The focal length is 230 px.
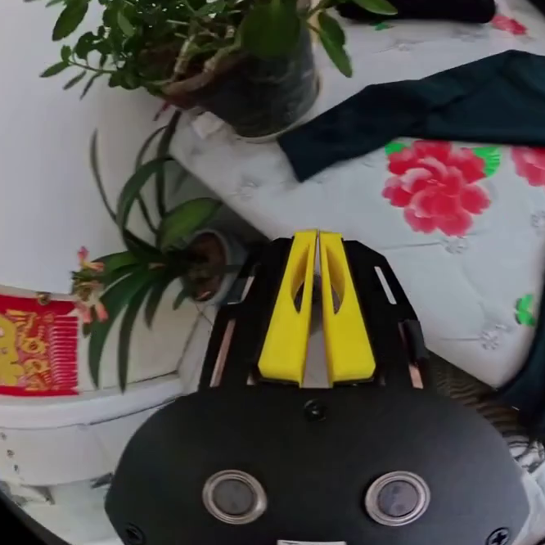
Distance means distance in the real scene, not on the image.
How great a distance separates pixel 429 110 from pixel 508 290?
22.7cm

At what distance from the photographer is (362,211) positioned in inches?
9.04

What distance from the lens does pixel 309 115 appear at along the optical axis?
24.8 centimetres

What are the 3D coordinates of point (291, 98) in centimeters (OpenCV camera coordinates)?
(1.3, -19.1, 20.8)

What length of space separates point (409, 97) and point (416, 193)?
4.62 inches

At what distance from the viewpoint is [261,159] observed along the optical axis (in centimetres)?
29.2

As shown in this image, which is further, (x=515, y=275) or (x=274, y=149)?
(x=274, y=149)

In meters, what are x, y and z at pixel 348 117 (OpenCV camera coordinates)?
(0.084, -0.182, 0.219)

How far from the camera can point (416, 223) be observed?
0.663 feet

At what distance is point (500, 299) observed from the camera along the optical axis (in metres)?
0.159

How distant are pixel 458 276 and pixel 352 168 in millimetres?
170

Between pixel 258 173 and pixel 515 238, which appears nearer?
pixel 515 238

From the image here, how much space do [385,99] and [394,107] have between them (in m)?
0.014

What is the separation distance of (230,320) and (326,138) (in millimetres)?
243

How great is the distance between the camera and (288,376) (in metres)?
0.066

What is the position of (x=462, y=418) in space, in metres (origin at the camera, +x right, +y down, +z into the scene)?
(0.045, 0.041, 0.040)

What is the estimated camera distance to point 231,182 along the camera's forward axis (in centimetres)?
31.6

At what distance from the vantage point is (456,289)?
0.600ft

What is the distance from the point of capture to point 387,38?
20.0 cm

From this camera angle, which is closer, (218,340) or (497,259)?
(218,340)

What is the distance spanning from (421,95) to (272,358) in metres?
0.295
